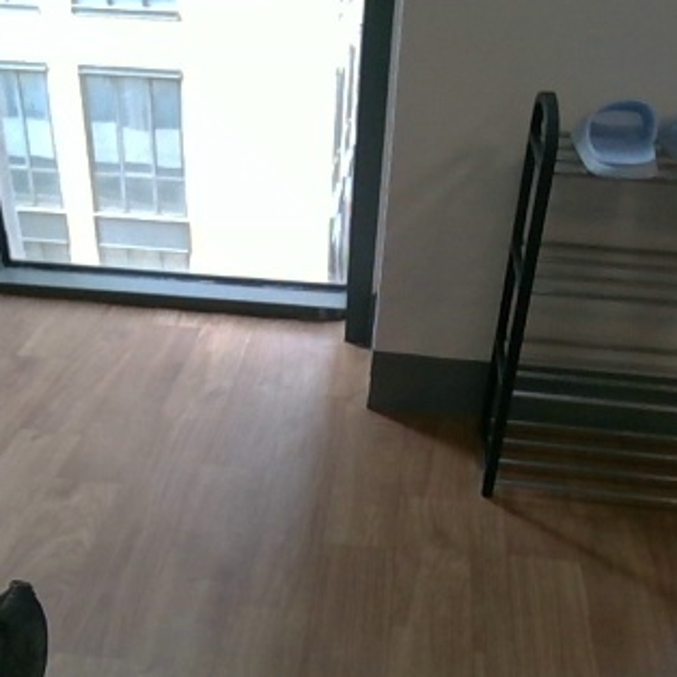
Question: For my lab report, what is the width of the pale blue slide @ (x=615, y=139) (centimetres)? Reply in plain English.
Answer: My estimate is 9.9 centimeters.

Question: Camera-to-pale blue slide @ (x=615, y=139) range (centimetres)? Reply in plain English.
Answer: It's roughly 106.0 centimeters from the lens.

